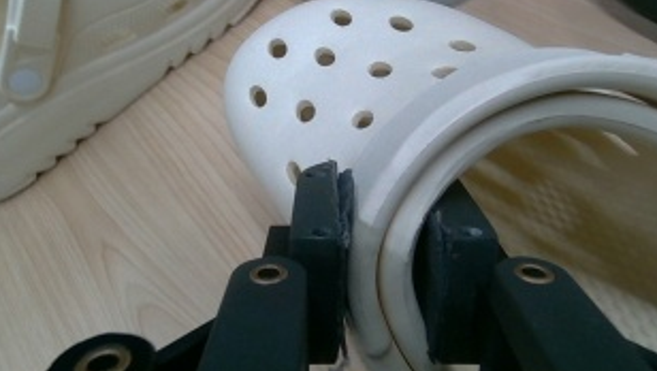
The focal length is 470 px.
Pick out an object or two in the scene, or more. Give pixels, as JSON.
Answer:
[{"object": "clog", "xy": [365, 71]}]

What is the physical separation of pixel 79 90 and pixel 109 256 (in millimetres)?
100

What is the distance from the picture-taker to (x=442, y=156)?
3.30 inches

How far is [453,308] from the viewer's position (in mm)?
77

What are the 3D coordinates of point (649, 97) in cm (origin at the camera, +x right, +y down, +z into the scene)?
(5.9, -1.6, 8.3)

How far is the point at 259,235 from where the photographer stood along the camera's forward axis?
22.7cm

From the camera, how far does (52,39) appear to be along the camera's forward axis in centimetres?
23.9

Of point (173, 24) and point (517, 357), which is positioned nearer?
point (517, 357)

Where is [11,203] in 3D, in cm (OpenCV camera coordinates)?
(-19.6, 1.1, 28.9)

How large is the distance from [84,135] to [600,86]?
28.7 cm

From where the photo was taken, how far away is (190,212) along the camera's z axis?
24.5 centimetres

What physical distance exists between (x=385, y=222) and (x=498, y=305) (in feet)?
0.078

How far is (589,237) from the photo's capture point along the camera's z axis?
0.470 ft

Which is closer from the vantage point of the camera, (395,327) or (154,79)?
(395,327)

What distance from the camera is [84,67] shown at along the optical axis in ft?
0.870

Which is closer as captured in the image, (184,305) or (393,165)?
(393,165)

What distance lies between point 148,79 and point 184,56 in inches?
1.06

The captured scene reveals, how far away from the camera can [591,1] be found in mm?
230
